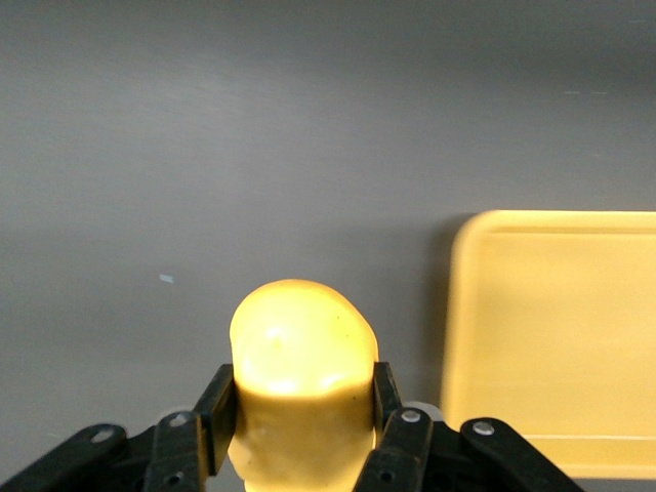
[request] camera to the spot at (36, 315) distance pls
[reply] around 38.3 cm
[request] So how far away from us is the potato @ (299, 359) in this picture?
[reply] around 13.6 cm
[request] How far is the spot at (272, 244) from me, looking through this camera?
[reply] around 36.5 cm
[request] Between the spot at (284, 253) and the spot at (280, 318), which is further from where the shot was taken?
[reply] the spot at (284, 253)
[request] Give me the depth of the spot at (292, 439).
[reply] around 13.6 cm
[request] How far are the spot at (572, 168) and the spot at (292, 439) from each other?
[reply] around 33.9 cm
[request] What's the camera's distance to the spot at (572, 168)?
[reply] around 34.8 cm
